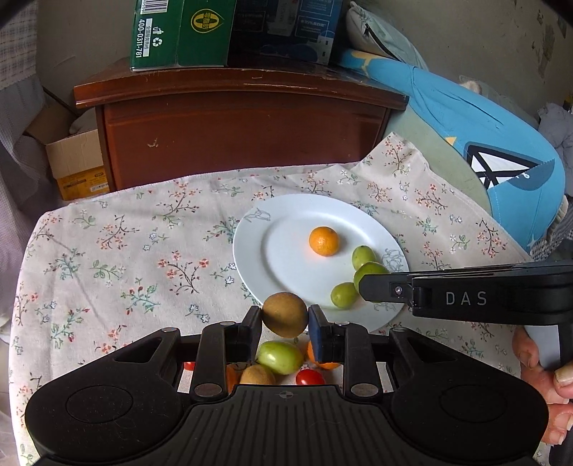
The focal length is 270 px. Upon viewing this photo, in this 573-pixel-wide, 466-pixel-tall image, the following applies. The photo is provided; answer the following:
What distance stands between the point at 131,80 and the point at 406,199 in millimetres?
437

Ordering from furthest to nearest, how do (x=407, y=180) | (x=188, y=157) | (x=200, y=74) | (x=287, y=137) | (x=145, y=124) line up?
(x=407, y=180) → (x=287, y=137) → (x=188, y=157) → (x=145, y=124) → (x=200, y=74)

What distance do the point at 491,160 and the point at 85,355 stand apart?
508mm

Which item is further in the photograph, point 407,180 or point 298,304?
point 407,180

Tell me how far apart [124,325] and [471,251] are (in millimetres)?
437

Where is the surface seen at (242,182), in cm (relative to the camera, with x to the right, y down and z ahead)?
(-6.3, -9.1, 36.5)

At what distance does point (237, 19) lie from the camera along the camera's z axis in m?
0.396

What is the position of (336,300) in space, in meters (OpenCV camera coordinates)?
(0.046, 0.050, 0.243)

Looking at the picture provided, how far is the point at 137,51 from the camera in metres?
0.198

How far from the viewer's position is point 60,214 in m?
0.256

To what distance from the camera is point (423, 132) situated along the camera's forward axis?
36.7 cm

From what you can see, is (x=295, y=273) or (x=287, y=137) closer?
(x=295, y=273)

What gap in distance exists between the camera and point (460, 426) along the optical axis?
0.040m

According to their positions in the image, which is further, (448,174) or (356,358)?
(448,174)

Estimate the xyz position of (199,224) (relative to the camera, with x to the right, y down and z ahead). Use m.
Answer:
(-0.104, -0.026, 0.301)

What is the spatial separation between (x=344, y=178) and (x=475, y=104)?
248 mm

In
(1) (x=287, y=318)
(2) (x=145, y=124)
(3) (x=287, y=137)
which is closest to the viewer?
(1) (x=287, y=318)

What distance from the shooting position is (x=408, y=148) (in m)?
0.376

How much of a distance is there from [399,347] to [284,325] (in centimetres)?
7.2

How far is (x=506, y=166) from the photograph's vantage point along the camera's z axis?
25.0 centimetres

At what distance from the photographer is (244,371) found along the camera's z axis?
0.182m

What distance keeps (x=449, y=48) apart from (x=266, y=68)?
937 millimetres

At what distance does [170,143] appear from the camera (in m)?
0.303
